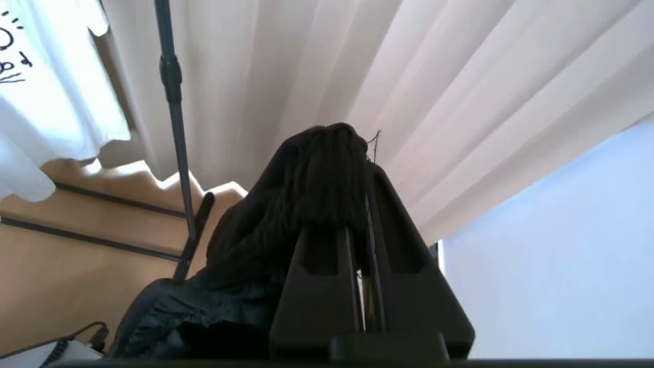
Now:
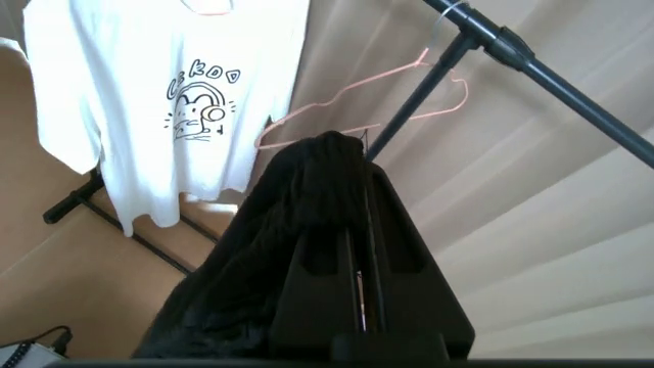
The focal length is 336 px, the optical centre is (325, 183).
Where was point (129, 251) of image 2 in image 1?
[34, 246]
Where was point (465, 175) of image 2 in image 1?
[324, 18]
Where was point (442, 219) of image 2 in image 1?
[332, 86]
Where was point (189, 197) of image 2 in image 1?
[87, 170]
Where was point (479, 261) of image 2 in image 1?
[387, 119]
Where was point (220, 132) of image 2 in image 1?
[27, 63]
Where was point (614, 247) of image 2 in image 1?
[500, 45]
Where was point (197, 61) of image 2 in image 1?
out of view
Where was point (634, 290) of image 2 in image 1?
[535, 90]
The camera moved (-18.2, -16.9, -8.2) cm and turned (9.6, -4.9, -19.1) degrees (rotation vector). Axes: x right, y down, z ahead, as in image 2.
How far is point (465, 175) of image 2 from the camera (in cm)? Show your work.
In image 1: (324, 18)
Lens distortion: small
Without the rotation = (324, 18) rotated by (-9.6, 4.9, 19.1) degrees = (394, 94)
Shift in y = 94 - 175 = -81 px
Pixels from centre = 94 - 183 = -89 px
Depth = (focal length * move down - pixels from centre * move ahead) / shift = (336 * (-16.9) - (-89) * (-8.2)) / (-81) = (-5678.4 - 729.8) / (-81) = -6408.2 / (-81) = 79.1 cm
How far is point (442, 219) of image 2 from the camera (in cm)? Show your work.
In image 1: (332, 86)
Lens distortion: small
Without the rotation = (332, 86) rotated by (-9.6, 4.9, 19.1) degrees = (381, 155)
Shift in y = 155 - 219 = -64 px
Pixels from centre = 155 - 183 = -28 px
Depth = (focal length * move down - pixels from centre * move ahead) / shift = (336 * (-16.9) - (-28) * (-8.2)) / (-64) = (-5678.4 - 229.6) / (-64) = -5908 / (-64) = 92.3 cm
